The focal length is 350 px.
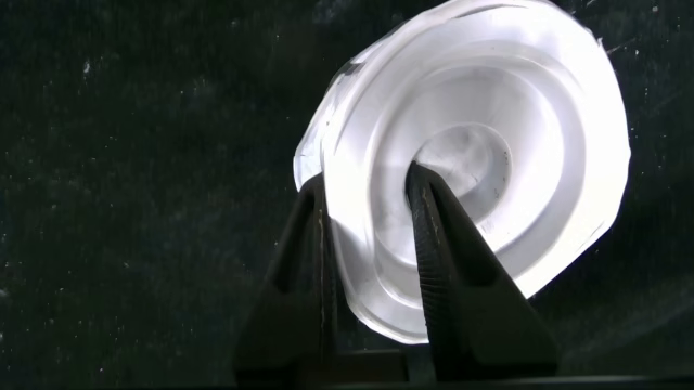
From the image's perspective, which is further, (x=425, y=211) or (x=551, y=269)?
(x=551, y=269)

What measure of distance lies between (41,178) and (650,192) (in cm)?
21.8

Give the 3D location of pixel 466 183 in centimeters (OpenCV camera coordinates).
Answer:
(4.4, -0.4, 12.3)

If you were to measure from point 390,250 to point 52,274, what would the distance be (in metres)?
0.118

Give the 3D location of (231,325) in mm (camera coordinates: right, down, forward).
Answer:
(-42, 51, 135)

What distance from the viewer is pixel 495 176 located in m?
0.123

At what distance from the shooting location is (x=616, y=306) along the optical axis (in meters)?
0.156

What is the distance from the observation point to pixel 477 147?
0.119 m

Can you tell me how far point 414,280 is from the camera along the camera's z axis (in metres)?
0.122

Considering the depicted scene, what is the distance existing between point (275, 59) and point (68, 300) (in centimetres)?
11.3

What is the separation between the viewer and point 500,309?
0.230 ft

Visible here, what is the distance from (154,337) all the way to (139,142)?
75mm

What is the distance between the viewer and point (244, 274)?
0.129 m

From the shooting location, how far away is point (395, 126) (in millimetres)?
105

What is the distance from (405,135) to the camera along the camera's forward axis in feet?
0.357

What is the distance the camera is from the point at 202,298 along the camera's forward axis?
130mm

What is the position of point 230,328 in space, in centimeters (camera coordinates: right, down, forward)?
(-4.3, 5.2, 13.5)

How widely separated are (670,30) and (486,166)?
0.075m

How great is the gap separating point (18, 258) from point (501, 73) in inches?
6.69

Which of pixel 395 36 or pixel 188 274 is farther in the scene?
pixel 188 274

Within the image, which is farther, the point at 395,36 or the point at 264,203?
the point at 264,203
